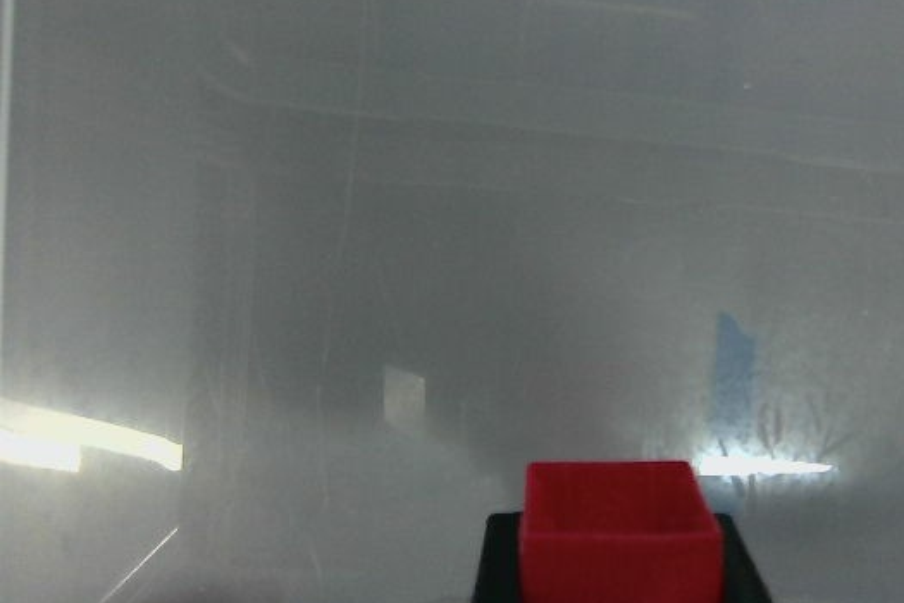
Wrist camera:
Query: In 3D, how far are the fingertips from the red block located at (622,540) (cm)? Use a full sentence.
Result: Right now, the red block located at (622,540) is 3.7 centimetres from the gripper tips.
